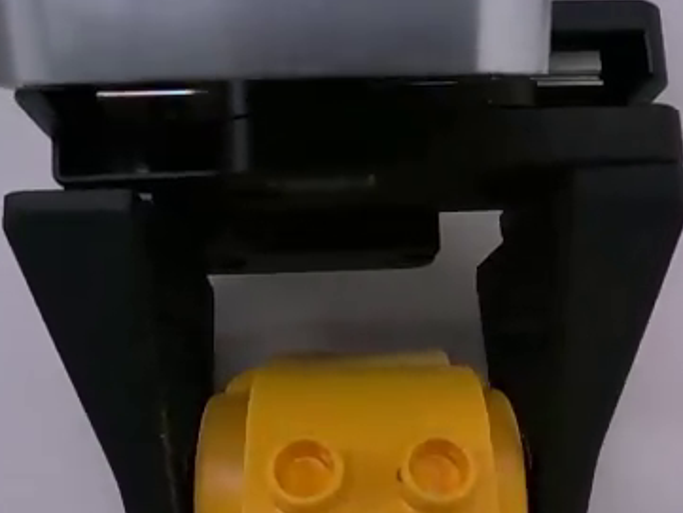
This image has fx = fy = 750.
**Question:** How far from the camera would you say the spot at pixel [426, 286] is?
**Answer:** I'd estimate 0.178 m.

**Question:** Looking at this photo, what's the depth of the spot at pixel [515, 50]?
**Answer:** It's about 0.072 m away.

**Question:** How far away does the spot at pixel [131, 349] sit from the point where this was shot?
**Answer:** I'd estimate 0.105 m.

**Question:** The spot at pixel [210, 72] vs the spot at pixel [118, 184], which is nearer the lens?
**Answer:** It's the spot at pixel [210, 72].

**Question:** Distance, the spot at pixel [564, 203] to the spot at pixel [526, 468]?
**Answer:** 0.042 m

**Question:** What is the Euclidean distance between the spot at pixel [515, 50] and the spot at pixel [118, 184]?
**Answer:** Around 0.058 m, point to point.

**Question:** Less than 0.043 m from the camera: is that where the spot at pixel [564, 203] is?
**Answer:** No

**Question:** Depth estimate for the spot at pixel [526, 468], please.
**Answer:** Close to 0.114 m.

